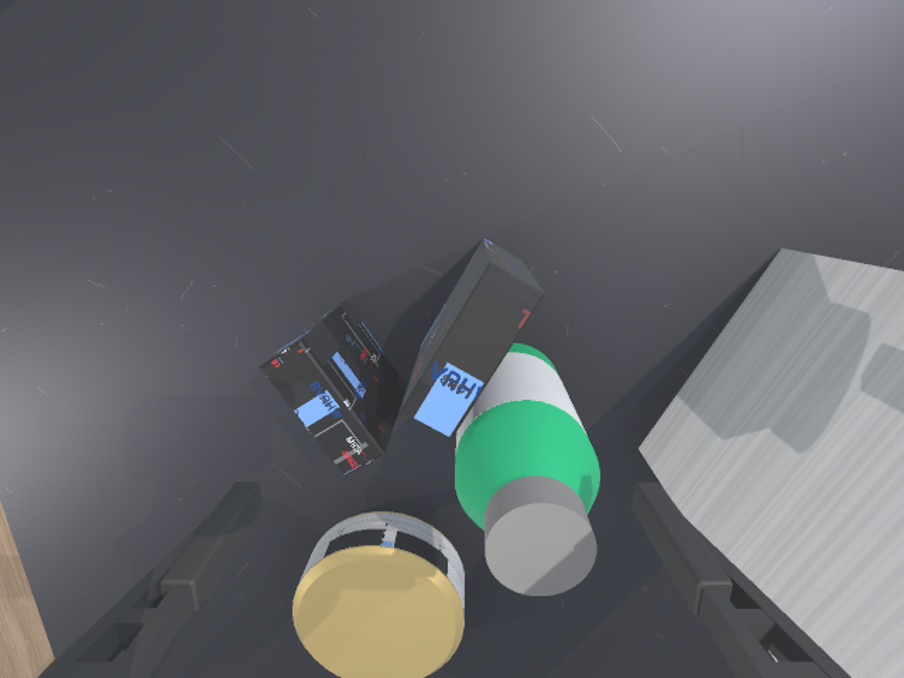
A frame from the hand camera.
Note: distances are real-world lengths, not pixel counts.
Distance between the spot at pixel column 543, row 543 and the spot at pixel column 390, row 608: 5.5 inches
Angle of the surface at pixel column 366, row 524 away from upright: 0°
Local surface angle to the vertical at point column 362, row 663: 90°
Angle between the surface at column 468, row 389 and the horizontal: 0°
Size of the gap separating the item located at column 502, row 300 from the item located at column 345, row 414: 0.7 inches
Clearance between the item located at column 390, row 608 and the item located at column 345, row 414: 2.3 inches
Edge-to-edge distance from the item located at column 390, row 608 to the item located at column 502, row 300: 3.4 inches
